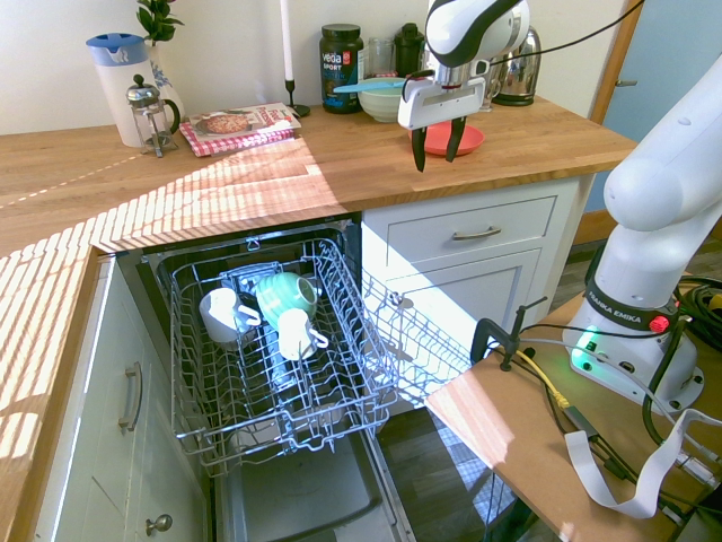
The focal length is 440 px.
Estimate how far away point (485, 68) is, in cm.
81.6
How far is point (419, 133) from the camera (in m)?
0.829
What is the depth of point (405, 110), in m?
0.786
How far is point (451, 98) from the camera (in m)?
0.827
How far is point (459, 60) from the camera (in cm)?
64.3
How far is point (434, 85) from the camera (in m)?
0.785
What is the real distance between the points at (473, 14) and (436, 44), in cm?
6.6
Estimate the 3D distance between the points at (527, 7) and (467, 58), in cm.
14.1
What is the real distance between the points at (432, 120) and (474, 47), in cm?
20.1
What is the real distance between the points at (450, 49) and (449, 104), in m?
0.198
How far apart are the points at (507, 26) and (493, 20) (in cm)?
7.5
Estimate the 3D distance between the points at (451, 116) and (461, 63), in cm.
20.1
